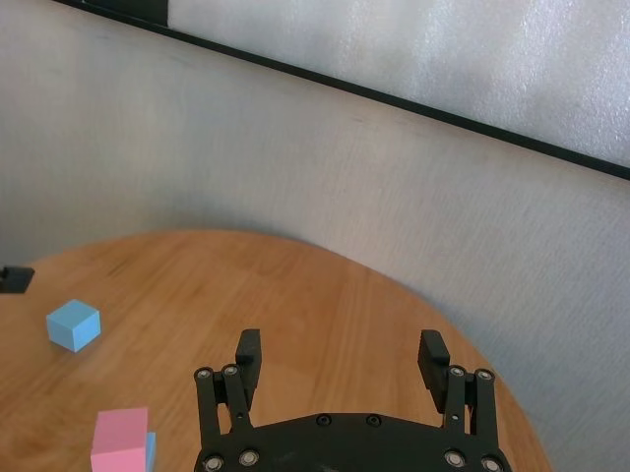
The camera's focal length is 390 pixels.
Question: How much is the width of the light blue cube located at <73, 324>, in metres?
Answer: 0.047

